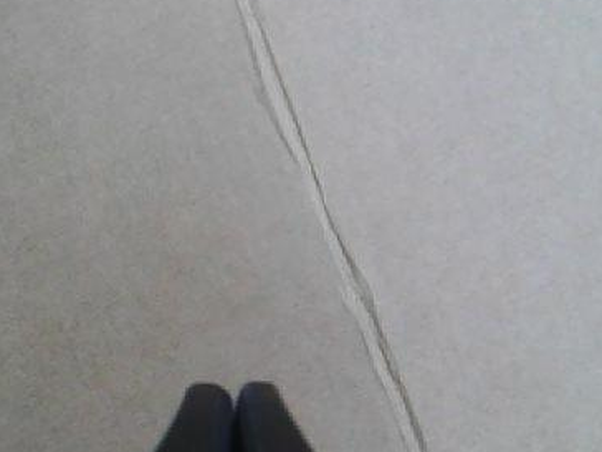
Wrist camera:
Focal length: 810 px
(1) depth from camera for pixel [288, 356]
A: 4.2 inches
B: 2.1 inches
C: 8.5 inches
Solution: C
(2) How far is pixel [90, 17] from where the picture was taken?
A: 11.4 inches
B: 8.0 inches
Solution: B
(3) what's the real distance pixel [90, 17] to pixel [371, 391]
A: 3.0 inches
B: 4.8 inches
C: 7.5 inches
D: 1.9 inches
Solution: B
(4) Next, the distance between pixel [415, 224] and pixel [288, 356].
A: 8.2 inches
B: 3.9 inches
C: 1.9 inches
D: 0.9 inches
Solution: C
(5) Kindly provide the distance between pixel [419, 379] and pixel [235, 232].
A: 2.5 inches
B: 3.8 inches
Solution: A
(6) How far is pixel [415, 224] from where the picture was taken?
A: 8.5 inches
B: 2.9 inches
C: 5.0 inches
D: 1.7 inches
Solution: A
(7) Pixel [371, 391] is how far from the camera?
A: 8.6 inches
B: 12.2 inches
Solution: A
